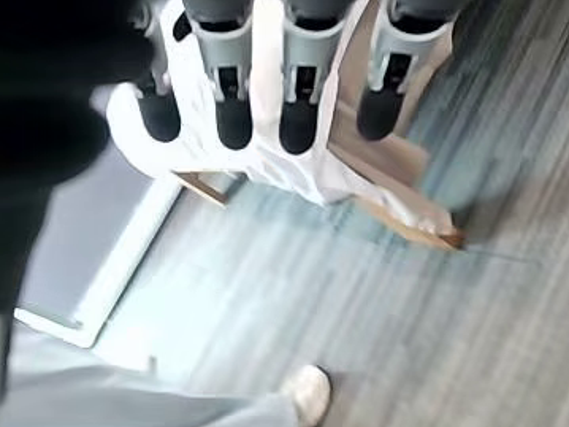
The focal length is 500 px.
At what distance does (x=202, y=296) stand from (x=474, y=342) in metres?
0.90

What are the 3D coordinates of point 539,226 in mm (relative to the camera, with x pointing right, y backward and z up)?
(386, -801, -19)

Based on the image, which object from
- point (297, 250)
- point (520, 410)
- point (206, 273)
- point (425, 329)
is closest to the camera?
point (520, 410)

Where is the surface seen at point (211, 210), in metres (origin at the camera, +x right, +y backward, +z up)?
(-0.262, -1.766, 0.011)

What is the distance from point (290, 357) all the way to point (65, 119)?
106.8cm

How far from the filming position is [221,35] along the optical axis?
0.15 meters

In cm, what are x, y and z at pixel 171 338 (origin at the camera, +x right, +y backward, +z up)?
(-34.5, -150.3, -38.3)

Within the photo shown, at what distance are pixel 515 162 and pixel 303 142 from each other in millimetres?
776

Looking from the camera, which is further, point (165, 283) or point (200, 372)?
point (165, 283)

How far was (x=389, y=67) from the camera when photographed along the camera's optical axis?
0.15 metres

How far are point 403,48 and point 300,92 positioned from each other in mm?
54

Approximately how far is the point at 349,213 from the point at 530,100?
16.55 inches

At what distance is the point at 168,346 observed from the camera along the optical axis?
4.909 feet

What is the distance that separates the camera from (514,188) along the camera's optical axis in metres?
0.87

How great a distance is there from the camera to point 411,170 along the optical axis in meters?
0.77

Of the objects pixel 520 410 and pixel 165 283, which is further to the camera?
pixel 165 283

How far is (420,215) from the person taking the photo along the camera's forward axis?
0.80 metres

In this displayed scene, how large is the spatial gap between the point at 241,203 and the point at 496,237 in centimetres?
91.2

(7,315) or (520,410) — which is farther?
(520,410)

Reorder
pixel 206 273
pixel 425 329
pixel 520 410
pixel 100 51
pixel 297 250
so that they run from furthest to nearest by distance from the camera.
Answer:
pixel 206 273 > pixel 297 250 > pixel 425 329 > pixel 520 410 > pixel 100 51

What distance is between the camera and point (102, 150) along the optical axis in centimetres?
6.2

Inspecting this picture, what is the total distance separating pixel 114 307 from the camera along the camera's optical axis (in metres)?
2.00

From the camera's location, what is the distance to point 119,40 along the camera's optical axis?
54 mm
